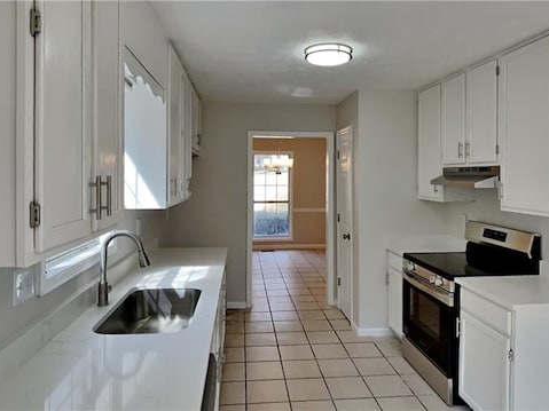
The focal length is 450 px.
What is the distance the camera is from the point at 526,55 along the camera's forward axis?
107 inches

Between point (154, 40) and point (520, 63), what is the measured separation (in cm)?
220

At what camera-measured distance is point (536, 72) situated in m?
2.64

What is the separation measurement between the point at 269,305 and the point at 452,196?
8.49 feet

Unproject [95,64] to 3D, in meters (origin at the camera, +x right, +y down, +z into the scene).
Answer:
(-0.52, -0.41, 1.33)

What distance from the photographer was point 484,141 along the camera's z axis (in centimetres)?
317

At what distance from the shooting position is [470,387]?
2.77 m

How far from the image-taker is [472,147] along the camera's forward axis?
3323 millimetres

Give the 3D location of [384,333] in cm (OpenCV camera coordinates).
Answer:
(106, 123, 432)

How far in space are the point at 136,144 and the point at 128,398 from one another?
5.52 ft

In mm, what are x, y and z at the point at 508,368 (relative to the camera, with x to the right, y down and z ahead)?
(1254, 873, 2399)

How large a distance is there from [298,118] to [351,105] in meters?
0.77

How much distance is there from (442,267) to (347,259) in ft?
5.56

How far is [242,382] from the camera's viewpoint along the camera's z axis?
131 inches

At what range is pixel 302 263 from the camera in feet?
27.1

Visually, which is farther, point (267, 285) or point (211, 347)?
point (267, 285)

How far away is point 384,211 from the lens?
4.32 meters

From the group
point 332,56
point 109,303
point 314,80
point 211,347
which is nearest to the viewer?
point 211,347

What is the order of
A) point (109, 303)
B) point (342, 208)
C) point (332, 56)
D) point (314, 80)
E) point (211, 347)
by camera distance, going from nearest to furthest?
1. point (211, 347)
2. point (109, 303)
3. point (332, 56)
4. point (314, 80)
5. point (342, 208)

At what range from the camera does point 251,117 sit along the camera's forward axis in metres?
5.09

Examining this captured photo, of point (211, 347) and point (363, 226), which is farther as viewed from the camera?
point (363, 226)

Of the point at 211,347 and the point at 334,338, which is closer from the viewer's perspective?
the point at 211,347

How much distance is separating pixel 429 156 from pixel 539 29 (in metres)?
1.60
